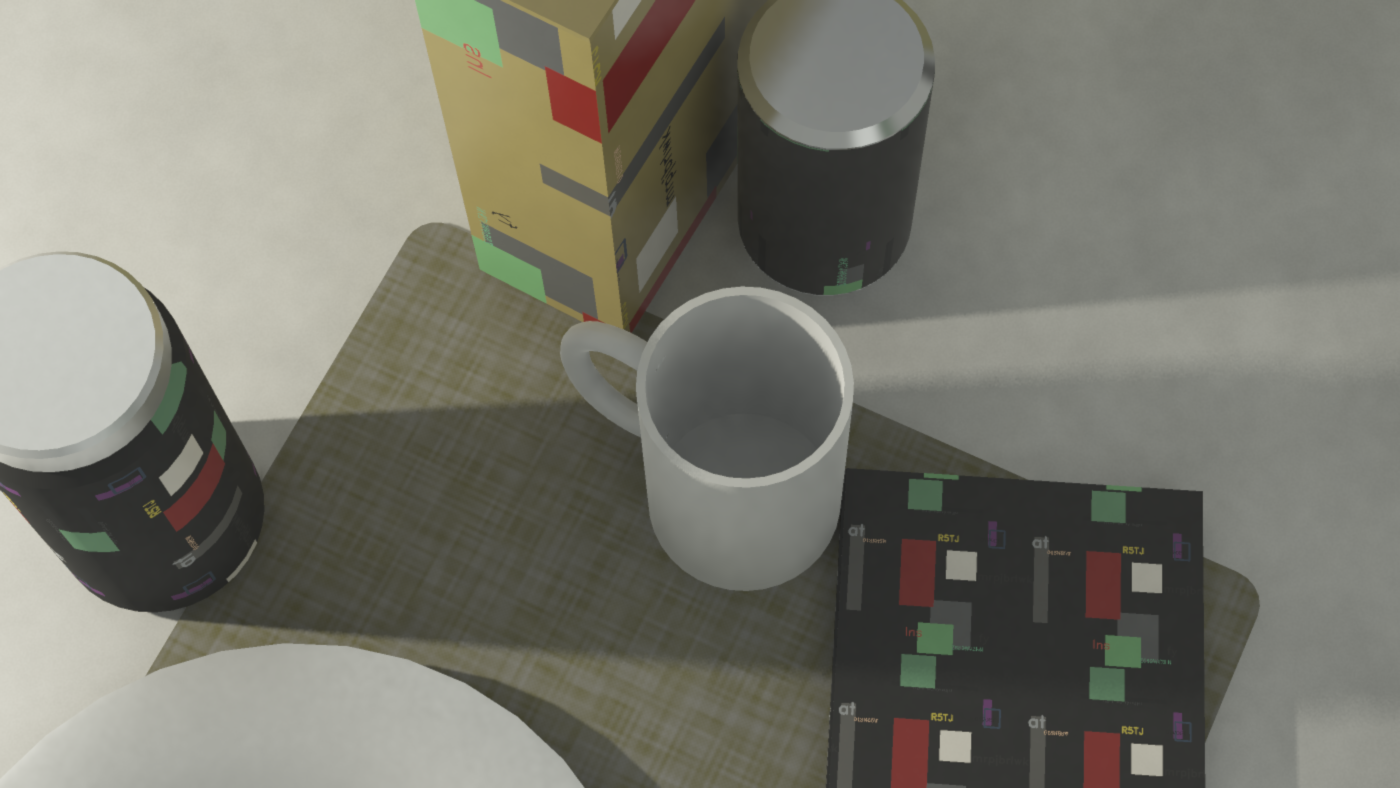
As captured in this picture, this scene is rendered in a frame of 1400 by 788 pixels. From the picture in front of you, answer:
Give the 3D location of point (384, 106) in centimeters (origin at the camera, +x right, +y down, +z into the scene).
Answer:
(-12.3, -11.2, 89.7)

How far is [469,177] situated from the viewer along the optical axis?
79.3cm

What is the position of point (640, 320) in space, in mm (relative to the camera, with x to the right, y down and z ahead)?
(-22, -27, 858)

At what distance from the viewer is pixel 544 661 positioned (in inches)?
31.82

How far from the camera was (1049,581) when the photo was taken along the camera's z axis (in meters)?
0.806

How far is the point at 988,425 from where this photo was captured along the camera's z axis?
2.760 ft

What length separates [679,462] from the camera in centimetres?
72.3

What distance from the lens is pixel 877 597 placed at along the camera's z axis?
0.805 m

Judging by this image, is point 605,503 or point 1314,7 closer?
point 605,503

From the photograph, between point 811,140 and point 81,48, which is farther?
point 81,48

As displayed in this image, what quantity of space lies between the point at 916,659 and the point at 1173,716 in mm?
90

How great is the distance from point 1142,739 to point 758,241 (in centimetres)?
22.5

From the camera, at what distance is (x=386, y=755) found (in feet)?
2.578

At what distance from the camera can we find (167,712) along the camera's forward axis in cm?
79.0

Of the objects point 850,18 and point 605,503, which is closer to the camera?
point 850,18

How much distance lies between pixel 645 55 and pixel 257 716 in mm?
267

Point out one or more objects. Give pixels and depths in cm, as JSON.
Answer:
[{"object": "jar", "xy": [118, 437], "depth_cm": 68.6}, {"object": "can", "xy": [830, 139], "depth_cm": 75.2}]

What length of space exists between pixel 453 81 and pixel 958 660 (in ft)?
0.864
